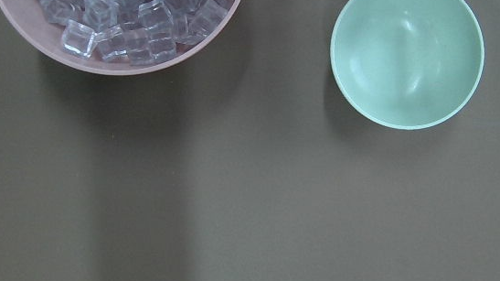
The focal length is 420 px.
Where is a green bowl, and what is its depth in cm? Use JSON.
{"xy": [409, 53], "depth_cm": 41.6}
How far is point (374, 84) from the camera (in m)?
0.415
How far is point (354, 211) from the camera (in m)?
0.415
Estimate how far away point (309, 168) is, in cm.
41.5
